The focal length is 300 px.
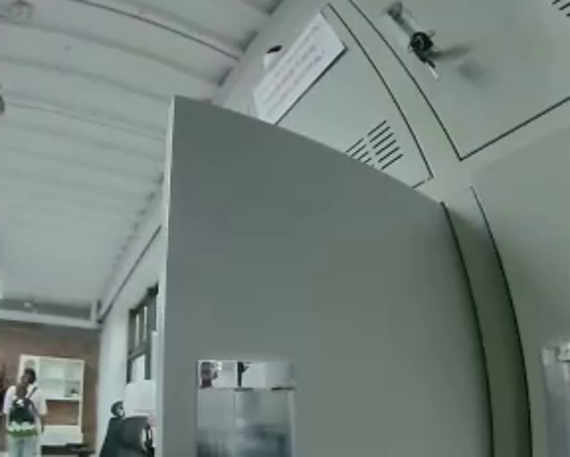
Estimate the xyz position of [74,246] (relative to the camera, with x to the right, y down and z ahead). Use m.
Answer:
(-2.230, 0.066, 2.733)

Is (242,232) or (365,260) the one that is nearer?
(242,232)

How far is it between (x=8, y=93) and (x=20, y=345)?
12.140 feet

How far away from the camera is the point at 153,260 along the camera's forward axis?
2872 mm

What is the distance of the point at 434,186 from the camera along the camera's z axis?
31.0cm

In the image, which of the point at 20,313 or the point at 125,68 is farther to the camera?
the point at 20,313

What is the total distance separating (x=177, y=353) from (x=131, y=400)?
6.077 ft

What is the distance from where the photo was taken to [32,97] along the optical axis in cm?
146.1

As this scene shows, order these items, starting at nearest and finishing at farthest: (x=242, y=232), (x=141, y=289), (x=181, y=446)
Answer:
(x=181, y=446)
(x=242, y=232)
(x=141, y=289)

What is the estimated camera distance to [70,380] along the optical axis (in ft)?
10.899

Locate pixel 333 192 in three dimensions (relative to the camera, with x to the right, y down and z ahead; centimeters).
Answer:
(2.6, -1.9, 16.8)

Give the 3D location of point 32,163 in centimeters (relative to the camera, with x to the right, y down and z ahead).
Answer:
(-180.9, -63.6, 180.7)

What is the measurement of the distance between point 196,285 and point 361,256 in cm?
8.8

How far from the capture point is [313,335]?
125mm

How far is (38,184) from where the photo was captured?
1979mm

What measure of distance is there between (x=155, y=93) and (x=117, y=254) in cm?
204.1

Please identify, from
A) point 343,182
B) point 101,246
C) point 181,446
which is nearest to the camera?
point 181,446

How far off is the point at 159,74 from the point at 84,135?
2.248 ft

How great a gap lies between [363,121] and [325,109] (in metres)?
0.086

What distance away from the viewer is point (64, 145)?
5.942 ft

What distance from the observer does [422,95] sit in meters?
0.349

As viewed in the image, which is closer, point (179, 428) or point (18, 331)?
point (179, 428)

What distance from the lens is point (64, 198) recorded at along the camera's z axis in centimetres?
219.8
